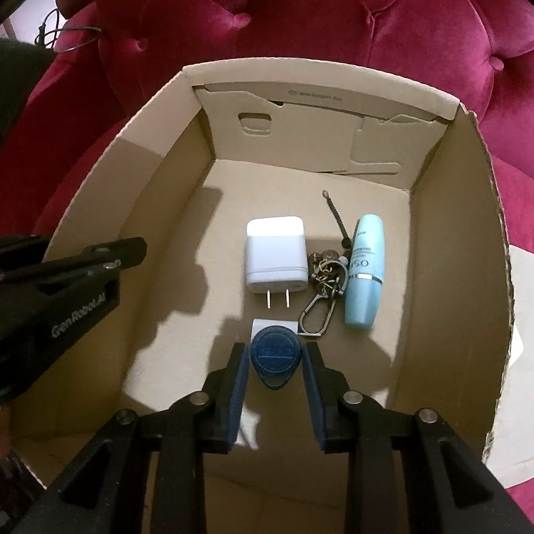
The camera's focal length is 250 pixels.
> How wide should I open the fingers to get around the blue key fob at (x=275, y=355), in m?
0.028 m
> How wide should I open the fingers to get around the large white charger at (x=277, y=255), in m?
0.042 m
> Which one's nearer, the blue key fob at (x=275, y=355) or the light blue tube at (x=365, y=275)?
The blue key fob
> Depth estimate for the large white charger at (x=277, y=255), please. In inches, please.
6.8 in
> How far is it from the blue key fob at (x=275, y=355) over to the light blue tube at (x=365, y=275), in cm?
8.5 cm
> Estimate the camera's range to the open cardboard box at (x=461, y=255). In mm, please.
113 mm
